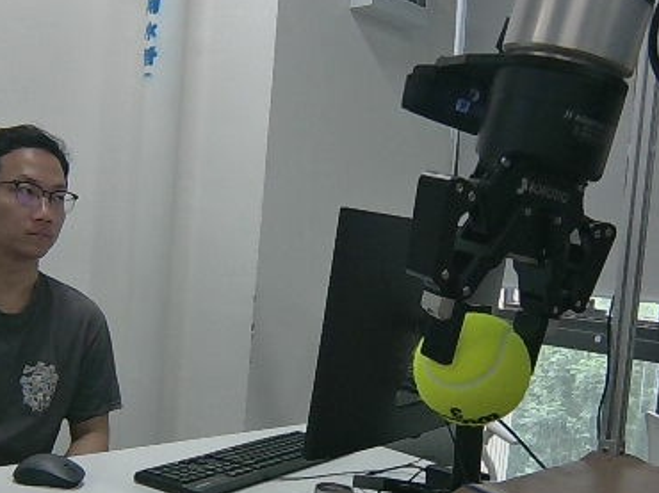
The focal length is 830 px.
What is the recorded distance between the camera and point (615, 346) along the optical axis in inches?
51.24

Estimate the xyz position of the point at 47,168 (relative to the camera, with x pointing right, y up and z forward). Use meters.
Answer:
(-0.530, 0.146, 1.572)

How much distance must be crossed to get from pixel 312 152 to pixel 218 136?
278 mm

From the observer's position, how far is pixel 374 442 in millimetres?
1108

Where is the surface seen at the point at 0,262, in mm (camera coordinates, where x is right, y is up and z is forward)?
(-619, -31, 1564)

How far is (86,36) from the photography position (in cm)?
250.2

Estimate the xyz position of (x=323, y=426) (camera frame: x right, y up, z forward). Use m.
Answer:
(-0.008, -0.223, 1.011)

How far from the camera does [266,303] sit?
235.3cm

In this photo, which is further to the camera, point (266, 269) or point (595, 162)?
point (266, 269)

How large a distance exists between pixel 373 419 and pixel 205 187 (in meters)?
1.479

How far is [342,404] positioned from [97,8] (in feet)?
6.166

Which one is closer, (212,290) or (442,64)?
(442,64)

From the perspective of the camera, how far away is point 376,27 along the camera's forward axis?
262.2 cm

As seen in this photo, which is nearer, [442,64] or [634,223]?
[442,64]

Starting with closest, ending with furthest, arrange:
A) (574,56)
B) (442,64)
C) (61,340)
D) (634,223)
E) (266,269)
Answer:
(574,56) < (442,64) < (634,223) < (61,340) < (266,269)

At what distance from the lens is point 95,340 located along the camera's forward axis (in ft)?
5.612

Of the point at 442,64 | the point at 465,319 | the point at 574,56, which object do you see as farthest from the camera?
the point at 442,64

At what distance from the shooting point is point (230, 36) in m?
2.413

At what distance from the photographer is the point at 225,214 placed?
2.398 meters

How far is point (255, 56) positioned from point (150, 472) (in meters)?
1.389

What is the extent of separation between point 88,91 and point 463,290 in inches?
89.16

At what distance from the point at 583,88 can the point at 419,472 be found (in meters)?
1.045

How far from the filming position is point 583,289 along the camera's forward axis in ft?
1.623
